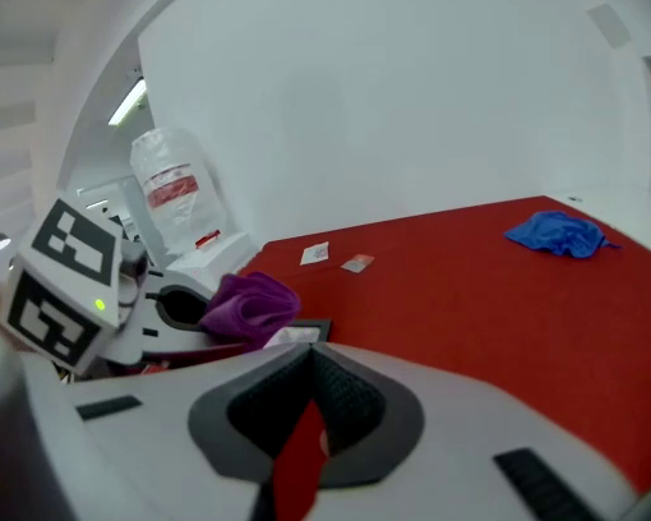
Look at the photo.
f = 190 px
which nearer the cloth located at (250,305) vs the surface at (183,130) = the cloth located at (250,305)
